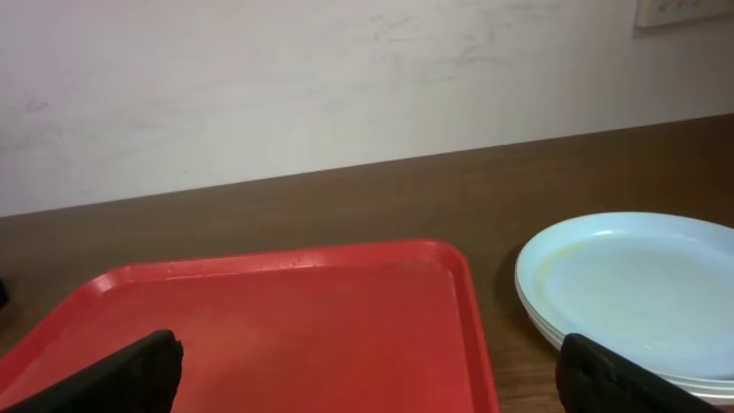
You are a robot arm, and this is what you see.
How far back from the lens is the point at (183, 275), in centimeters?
Roughly 43.1 centimeters from the viewpoint.
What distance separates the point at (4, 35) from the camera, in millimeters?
About 553 millimeters.
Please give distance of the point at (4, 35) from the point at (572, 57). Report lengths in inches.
About 31.4 inches, straight-line.
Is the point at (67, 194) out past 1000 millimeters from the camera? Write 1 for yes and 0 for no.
0
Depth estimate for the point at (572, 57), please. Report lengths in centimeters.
It's roughly 54.4 centimeters from the lens.
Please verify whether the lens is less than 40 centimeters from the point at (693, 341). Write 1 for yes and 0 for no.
1
